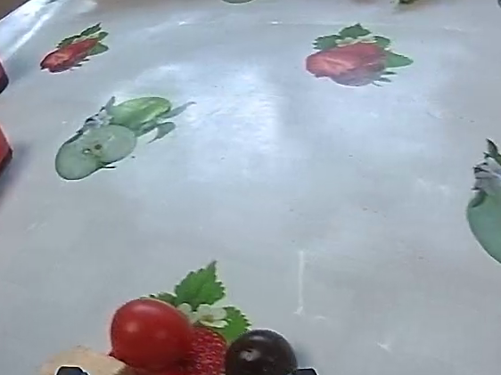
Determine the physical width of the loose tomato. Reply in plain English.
Maybe 0.035 m.
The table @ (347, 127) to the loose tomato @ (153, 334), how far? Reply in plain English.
Around 0.177 m.
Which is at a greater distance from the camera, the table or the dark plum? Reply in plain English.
I'd go with the table.
